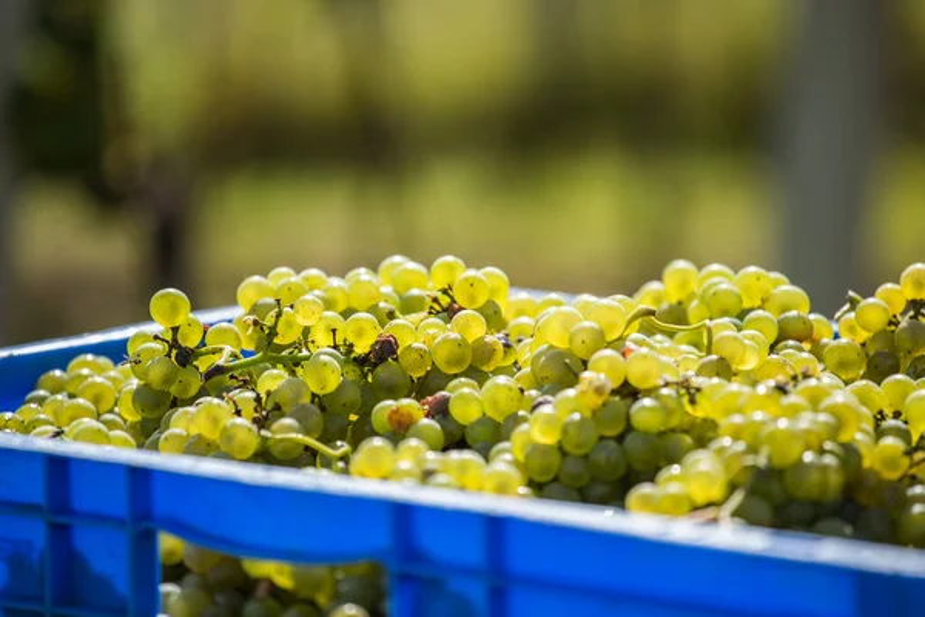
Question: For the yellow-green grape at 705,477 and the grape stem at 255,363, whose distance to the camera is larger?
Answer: The grape stem

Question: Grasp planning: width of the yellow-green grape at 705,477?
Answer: 1.5 centimeters

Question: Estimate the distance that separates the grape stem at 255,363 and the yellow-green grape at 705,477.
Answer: 19.5 centimeters

